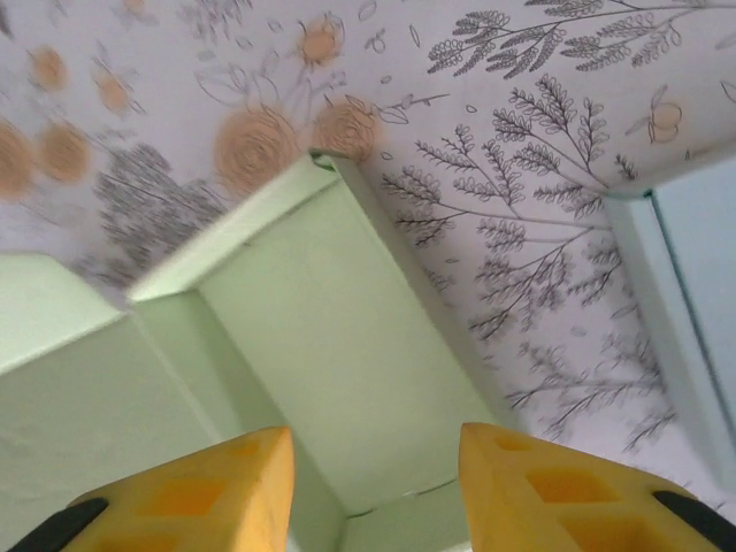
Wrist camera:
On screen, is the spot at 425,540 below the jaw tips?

yes

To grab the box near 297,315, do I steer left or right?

left

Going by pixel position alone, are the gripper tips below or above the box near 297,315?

below

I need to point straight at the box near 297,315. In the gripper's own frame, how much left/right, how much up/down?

left 0.035 metres, down 0.034 metres

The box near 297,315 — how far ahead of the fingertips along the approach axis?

0.113 metres

